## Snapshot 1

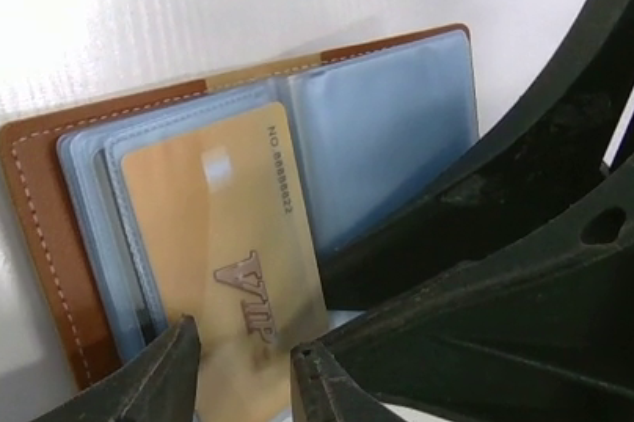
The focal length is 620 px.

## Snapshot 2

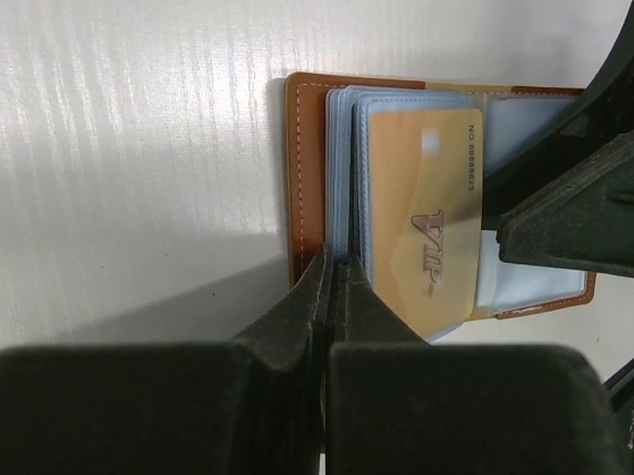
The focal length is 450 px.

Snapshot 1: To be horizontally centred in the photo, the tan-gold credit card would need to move right.
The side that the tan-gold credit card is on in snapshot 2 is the right.
